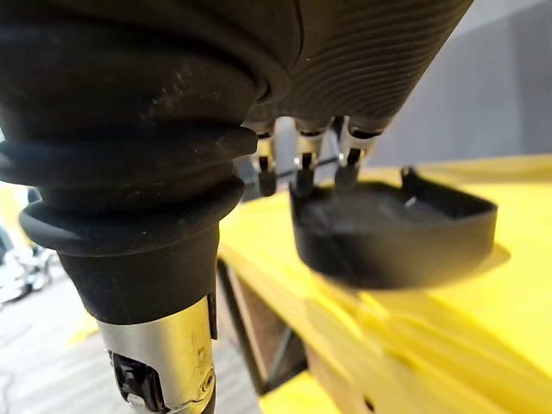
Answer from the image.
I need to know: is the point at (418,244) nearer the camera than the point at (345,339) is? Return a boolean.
true
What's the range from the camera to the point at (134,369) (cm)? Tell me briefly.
8.1 centimetres from the camera.
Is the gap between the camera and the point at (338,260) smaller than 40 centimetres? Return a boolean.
true
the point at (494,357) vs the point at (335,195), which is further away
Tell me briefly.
The point at (335,195) sits farther back.
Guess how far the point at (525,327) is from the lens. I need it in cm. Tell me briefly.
12.8 centimetres.
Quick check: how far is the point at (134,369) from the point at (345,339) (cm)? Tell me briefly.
About 15.4 centimetres.
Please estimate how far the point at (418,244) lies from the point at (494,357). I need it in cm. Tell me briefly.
Best guess: 6.1 centimetres.
